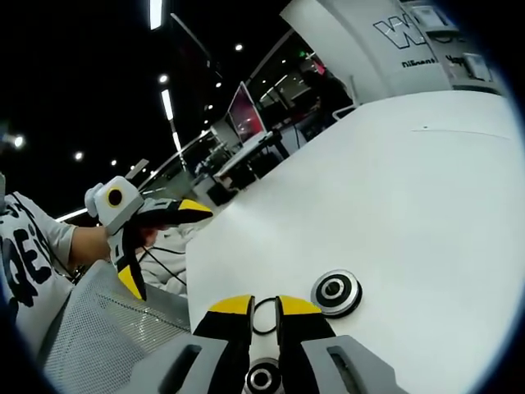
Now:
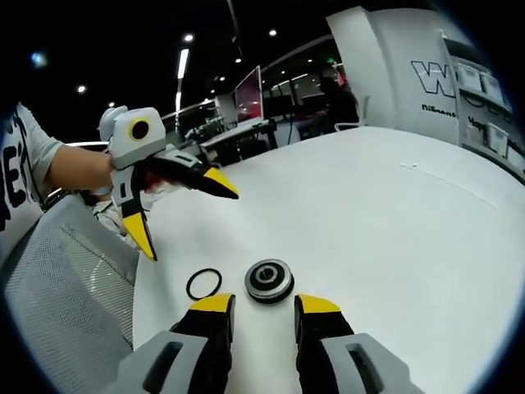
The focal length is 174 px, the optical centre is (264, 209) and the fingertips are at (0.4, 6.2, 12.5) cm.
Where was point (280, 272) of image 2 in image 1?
[346, 283]
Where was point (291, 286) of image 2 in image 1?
[360, 296]
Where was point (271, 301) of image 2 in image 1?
[341, 315]
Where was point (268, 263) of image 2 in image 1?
[331, 275]
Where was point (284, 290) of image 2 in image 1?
[353, 301]
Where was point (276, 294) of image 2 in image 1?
[346, 308]
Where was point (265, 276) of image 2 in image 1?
[331, 290]
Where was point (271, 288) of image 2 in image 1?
[341, 302]
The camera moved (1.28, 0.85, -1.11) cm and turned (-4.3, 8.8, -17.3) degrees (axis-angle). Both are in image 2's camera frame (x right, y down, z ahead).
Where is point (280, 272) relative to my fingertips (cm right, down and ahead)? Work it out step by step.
In image 1: (346, 283)
Lens distortion: too large to triangulate
Estimated depth ≈ 14.3 cm
Right of the camera ≈ 1.4 cm
Down from the camera ≈ 5.5 cm
From the fingertips = (right, down, depth) − fingertips = (1.4, 5.5, 14.3) − (0.4, 6.2, 12.5) = (1.0, -0.7, 1.8) cm
Is that point where the fingertips would close? no
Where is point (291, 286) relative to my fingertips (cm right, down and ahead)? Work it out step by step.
In image 1: (360, 296)
Lens distortion: too large to triangulate
Estimated depth ≈ 13.8 cm
Right of the camera ≈ 2.4 cm
Down from the camera ≈ 6.7 cm
From the fingertips = (right, down, depth) − fingertips = (2.4, 6.7, 13.8) − (0.4, 6.2, 12.5) = (2.0, 0.5, 1.3) cm
Is that point where the fingertips would close? maybe
